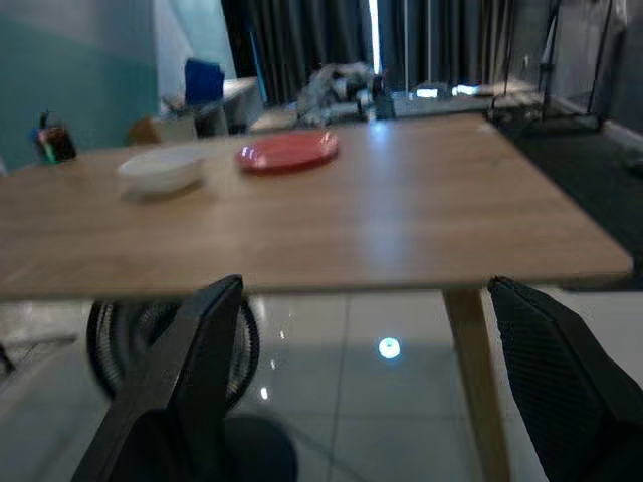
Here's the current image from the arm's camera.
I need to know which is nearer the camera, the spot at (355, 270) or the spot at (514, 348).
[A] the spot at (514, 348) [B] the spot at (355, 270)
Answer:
A
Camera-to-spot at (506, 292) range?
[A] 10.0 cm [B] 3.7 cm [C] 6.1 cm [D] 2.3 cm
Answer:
A
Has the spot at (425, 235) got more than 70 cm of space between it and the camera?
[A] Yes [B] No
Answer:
B
